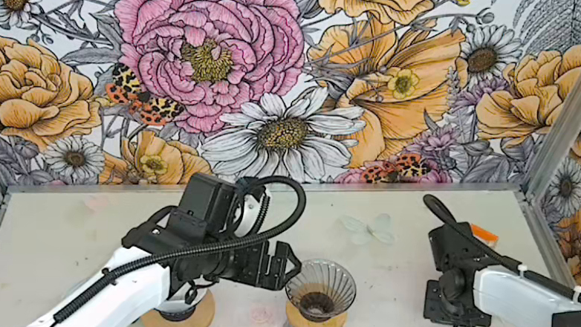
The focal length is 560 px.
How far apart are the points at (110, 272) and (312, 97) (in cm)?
68.3
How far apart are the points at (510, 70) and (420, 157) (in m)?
0.25
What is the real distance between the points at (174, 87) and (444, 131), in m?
0.56
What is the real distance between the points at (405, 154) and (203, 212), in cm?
70.1
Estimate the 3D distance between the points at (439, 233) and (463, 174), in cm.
48.6
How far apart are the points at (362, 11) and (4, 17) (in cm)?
62.0
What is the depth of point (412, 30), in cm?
100.3
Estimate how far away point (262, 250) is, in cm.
75.3
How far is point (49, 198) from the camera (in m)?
1.24
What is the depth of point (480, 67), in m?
1.06
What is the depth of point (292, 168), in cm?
124.3
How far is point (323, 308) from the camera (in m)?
0.93
